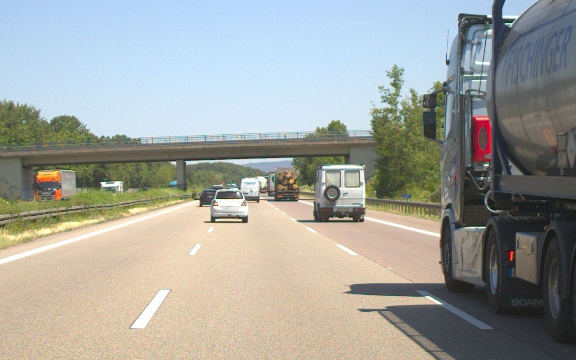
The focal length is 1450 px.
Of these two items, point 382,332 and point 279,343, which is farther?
point 382,332

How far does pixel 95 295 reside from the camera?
20.8 meters

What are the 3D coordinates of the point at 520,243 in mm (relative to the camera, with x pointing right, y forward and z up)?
(2618, 16403, -707)

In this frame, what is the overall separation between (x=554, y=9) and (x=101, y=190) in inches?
2304

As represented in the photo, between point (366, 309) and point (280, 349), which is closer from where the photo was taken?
point (280, 349)

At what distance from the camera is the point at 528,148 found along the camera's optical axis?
16.3m

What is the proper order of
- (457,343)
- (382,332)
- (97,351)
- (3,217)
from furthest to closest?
(3,217)
(382,332)
(457,343)
(97,351)

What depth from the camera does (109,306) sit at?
746 inches

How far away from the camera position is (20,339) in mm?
14754

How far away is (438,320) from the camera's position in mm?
17116

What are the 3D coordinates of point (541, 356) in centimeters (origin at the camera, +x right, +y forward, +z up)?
(236, 1358, -164)

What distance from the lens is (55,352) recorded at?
44.8ft

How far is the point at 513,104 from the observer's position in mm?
19503

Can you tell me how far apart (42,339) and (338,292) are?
7.65 meters

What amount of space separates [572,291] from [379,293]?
311 inches

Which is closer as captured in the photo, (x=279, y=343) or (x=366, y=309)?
(x=279, y=343)

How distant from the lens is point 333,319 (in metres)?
17.3

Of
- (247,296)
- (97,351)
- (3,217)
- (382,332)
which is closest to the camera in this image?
(97,351)

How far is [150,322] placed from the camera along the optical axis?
16.6 meters

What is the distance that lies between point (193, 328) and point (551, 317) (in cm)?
390

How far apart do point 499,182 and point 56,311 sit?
606 cm

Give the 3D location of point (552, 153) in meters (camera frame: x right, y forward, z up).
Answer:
(2.88, 15.92, 0.29)

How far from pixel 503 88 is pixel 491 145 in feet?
2.54
